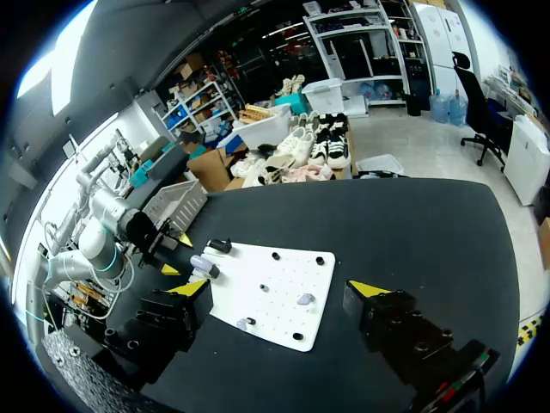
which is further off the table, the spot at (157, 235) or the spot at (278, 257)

The spot at (157, 235).

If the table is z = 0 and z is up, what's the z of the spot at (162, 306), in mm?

222 millimeters.

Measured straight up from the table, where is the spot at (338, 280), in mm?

0 millimeters.

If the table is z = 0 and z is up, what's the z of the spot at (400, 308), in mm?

183 millimeters.

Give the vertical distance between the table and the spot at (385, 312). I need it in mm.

187 millimeters.

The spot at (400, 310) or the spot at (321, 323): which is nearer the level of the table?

The spot at (321, 323).

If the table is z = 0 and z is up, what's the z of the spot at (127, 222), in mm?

194 millimeters.

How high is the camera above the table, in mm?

267 millimeters.

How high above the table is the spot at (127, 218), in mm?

198 millimeters.

